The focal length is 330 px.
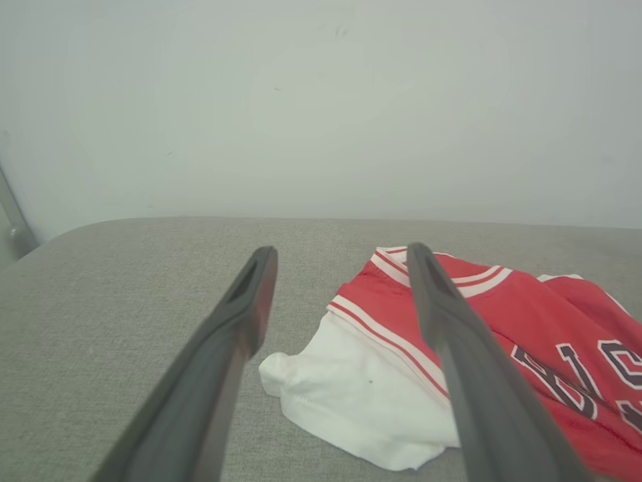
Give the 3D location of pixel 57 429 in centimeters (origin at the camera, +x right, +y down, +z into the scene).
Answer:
(-17.1, 12.2, 22.5)

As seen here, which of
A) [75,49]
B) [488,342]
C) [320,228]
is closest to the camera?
[488,342]

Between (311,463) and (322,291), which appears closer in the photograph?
(311,463)

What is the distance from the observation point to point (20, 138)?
25.36 inches

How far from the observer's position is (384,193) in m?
0.653

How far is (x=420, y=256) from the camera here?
0.095m

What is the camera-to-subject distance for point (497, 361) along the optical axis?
6.3cm

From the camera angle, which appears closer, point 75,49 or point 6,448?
point 6,448

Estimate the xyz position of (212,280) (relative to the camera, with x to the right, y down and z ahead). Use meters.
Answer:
(-0.111, 0.040, 0.351)

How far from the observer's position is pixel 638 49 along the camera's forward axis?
0.490 meters

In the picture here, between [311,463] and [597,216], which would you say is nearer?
[311,463]

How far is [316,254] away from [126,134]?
47.4 cm

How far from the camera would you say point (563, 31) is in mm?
490

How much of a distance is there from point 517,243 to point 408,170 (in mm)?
274

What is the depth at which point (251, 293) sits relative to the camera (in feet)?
0.280

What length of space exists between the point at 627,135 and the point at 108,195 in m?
1.046

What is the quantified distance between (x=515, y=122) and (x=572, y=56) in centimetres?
14.1

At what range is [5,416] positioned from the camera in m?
0.234

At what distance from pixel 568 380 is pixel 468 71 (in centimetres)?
51.2

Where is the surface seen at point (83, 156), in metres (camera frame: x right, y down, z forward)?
(-0.450, -0.162, 0.656)

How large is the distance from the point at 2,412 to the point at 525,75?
767mm

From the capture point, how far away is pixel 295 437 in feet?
0.692

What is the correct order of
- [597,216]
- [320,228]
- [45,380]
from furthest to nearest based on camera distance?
[597,216] > [320,228] > [45,380]
